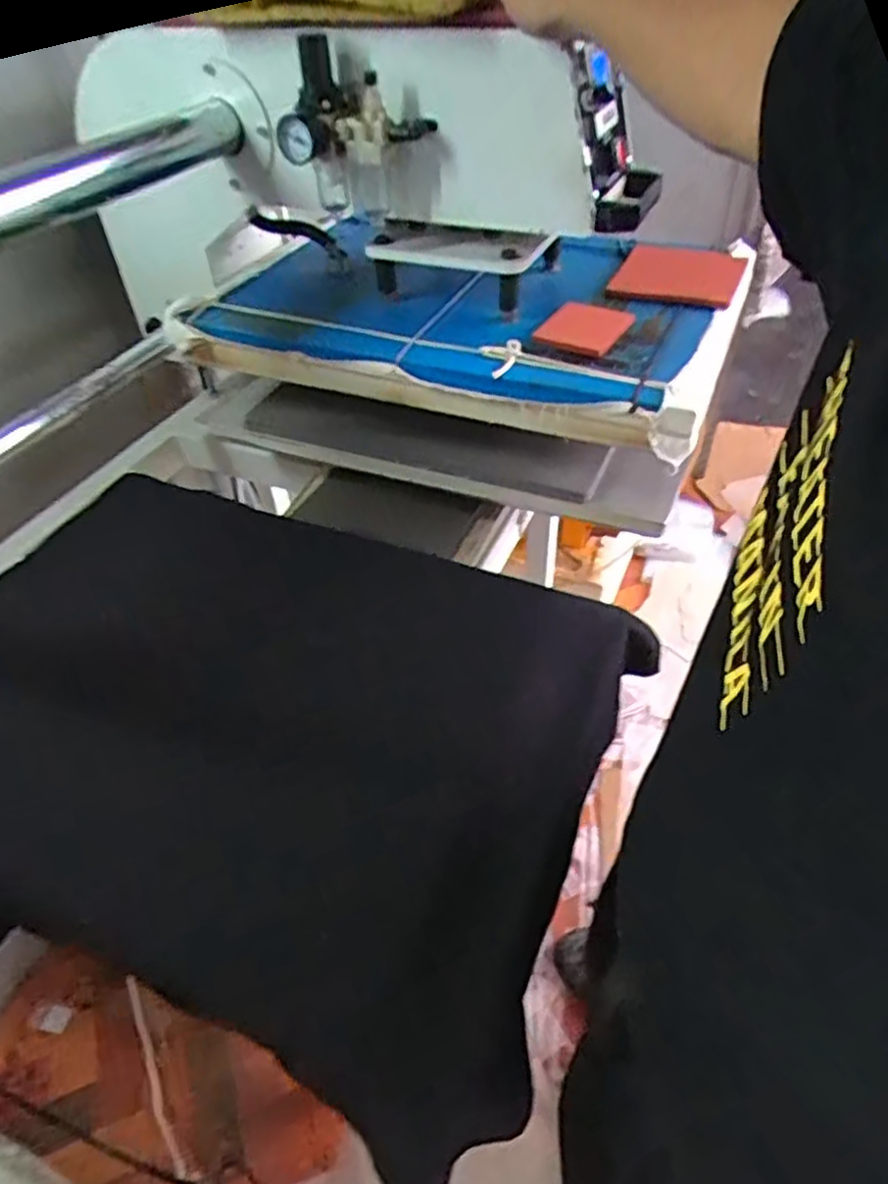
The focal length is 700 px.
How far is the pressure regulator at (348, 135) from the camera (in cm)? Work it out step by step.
Endpoints: (300, 33), (436, 133)
Physical size ~ 16.2 cm
Size in pixels = sqrt((436 - 300)**2 + (133 - 33)**2) = 169 px
Depth = focal length * physical size / size in pixels = 700 * 16.2 / 169 = 67.1 cm
